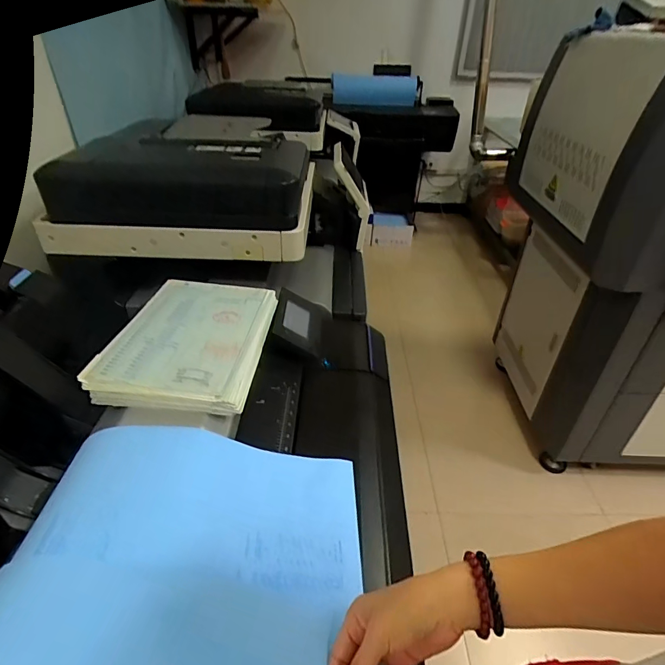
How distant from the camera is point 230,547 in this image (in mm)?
490

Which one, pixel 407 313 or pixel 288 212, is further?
pixel 407 313

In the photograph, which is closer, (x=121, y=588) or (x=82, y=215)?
(x=121, y=588)

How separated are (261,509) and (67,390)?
1.269 ft

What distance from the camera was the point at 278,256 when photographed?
3.373 feet

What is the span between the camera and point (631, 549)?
1.118ft

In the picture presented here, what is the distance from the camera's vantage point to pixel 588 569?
34.2 cm

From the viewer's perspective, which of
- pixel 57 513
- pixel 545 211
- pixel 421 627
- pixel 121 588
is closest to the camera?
pixel 421 627

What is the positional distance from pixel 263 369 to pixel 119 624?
1.440 feet

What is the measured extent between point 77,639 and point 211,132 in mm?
1315

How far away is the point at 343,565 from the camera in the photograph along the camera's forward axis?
1.682 ft

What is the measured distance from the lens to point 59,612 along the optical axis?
15.08 inches

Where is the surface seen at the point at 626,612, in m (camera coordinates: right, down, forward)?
(0.228, 0.216, 0.331)

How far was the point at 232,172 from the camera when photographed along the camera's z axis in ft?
3.380

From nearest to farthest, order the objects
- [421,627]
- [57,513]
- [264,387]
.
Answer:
[421,627], [57,513], [264,387]

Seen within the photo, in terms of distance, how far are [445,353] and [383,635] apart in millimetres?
2050

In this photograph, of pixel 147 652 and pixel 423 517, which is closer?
pixel 147 652

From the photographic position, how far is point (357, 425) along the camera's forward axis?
73.4 centimetres

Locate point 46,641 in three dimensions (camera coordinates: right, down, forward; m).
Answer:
(-0.243, 0.263, 0.364)

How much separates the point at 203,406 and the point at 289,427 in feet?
0.517

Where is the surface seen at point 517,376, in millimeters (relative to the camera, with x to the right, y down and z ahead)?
(834, 200, 1935)

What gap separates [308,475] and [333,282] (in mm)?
697

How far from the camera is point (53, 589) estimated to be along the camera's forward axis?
0.401m
